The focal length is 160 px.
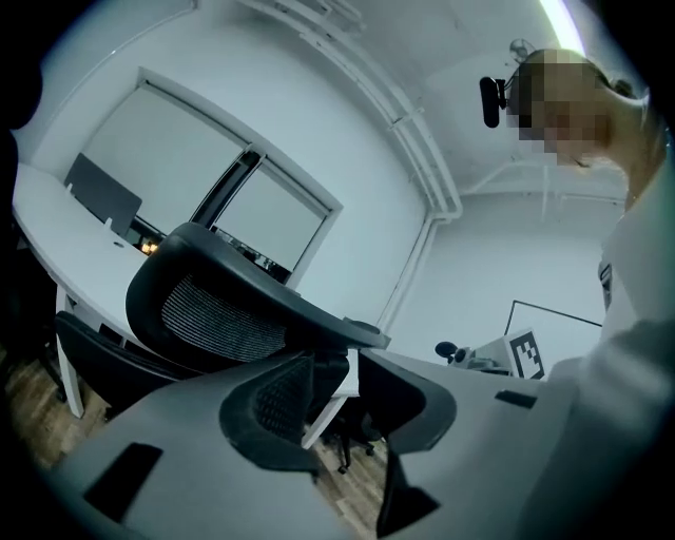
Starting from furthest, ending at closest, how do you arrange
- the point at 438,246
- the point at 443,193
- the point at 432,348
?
the point at 438,246
the point at 443,193
the point at 432,348

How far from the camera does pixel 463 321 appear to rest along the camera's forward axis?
4.259ft

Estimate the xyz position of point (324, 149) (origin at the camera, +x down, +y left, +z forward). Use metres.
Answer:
(-0.944, 0.102, 1.050)

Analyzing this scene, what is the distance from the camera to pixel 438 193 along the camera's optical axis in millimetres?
1569

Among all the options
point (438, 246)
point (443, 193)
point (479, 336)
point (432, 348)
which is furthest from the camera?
point (438, 246)

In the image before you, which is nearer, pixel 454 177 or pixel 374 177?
pixel 374 177

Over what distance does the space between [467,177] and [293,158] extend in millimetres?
2200

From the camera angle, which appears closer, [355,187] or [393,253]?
[355,187]

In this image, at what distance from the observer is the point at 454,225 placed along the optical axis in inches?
72.42

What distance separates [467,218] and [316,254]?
2.058 metres

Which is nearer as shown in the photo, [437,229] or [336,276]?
[336,276]

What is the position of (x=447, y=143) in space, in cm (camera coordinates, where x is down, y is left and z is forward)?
(-165.3, -141.6, 148.7)

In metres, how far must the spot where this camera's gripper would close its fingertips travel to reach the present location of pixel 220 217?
1.216

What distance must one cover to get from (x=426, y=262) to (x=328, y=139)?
172.8 cm

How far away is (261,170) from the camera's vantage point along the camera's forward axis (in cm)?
100.2

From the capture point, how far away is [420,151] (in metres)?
1.263

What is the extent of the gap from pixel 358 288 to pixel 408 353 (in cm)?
90.7

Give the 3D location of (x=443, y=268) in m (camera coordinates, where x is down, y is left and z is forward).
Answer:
(-0.044, -1.256, 1.701)

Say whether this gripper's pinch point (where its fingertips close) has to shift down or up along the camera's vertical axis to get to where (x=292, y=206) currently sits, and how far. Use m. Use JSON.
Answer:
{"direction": "up", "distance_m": 0.572}

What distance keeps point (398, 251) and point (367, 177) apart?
0.817 metres

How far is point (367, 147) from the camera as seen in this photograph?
126.3 cm

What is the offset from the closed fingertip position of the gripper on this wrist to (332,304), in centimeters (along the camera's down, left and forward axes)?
(21.0, 4.8, 117.6)

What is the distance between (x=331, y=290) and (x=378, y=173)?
1.181 m

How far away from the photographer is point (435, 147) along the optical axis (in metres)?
1.140

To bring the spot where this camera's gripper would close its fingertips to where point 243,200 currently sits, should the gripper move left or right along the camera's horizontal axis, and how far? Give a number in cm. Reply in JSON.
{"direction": "left", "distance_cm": 67.4}

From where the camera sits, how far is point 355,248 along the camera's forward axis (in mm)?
1339

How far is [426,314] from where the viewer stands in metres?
1.583
